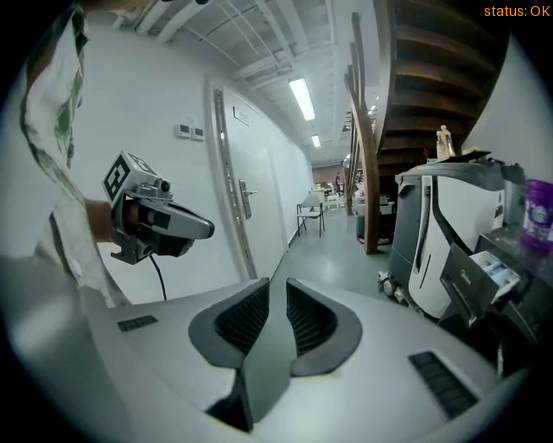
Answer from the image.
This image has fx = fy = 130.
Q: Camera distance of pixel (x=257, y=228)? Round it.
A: 1.3 meters
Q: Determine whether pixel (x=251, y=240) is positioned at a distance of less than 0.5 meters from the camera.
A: no
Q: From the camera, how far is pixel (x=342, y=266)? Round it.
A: 1.5 meters
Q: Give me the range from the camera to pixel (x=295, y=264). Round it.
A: 1.8 meters
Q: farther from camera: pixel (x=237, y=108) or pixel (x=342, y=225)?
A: pixel (x=342, y=225)
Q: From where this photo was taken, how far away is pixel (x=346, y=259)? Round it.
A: 1.6 meters
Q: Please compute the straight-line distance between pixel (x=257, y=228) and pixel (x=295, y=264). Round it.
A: 0.8 meters
